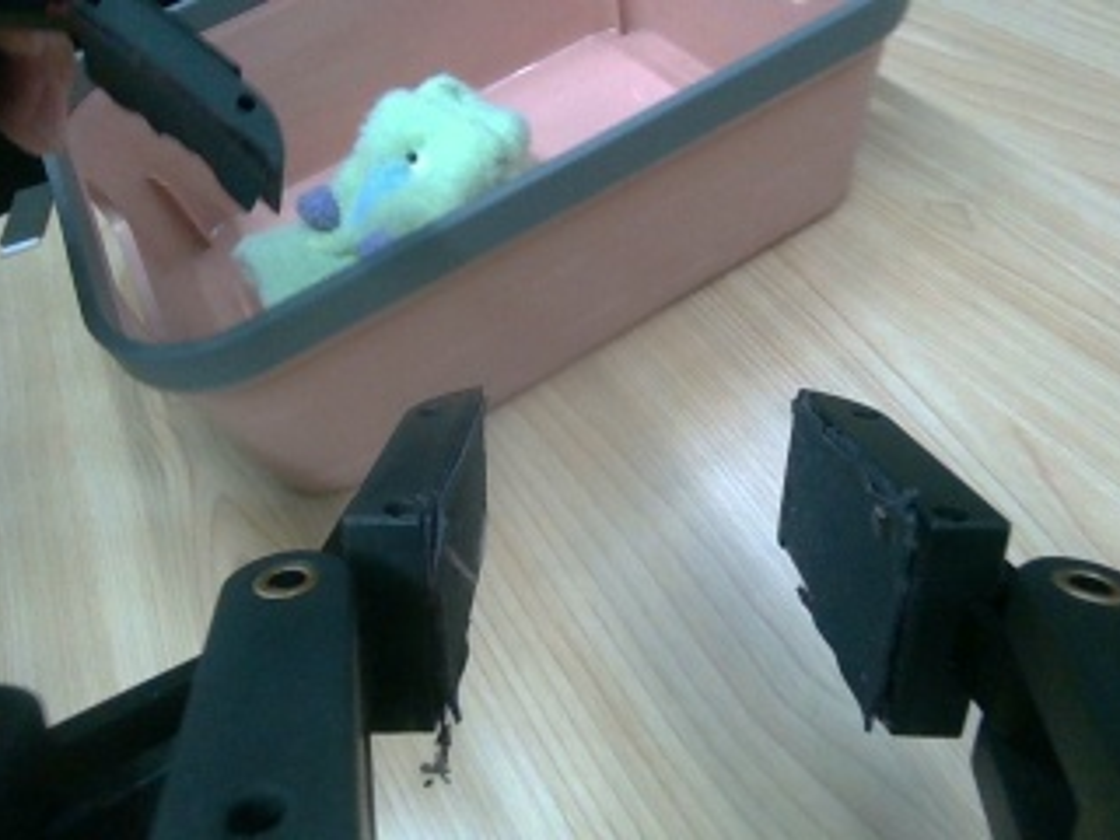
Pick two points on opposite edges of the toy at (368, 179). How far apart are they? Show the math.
Real size ≈ 10.9 cm
Edge pixels: (234, 254), (498, 108)
Size in the image = √((498 - 234)² + (254 - 108)²) = 302 px
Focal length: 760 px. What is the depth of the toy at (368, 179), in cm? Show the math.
Depth = focal length · real size / size in the image = 760 · 10.9 / 302 = 27.4 cm
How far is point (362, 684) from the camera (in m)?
0.06
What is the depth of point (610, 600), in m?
0.22
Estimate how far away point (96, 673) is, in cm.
23.5
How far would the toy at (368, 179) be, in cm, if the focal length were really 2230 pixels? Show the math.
Depth = focal length · real size / size in the image = 2230 · 10.9 / 302 = 80.5 cm
